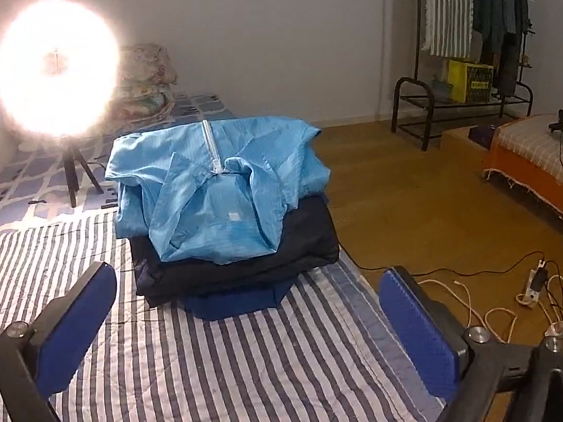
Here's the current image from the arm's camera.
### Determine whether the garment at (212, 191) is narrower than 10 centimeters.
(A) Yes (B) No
(B) No

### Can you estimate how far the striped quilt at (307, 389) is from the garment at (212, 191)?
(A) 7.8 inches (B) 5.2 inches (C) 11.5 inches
(C) 11.5 inches

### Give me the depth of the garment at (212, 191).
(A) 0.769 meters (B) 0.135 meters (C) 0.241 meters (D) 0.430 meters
(D) 0.430 meters

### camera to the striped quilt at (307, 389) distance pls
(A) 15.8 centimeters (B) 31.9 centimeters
(B) 31.9 centimeters

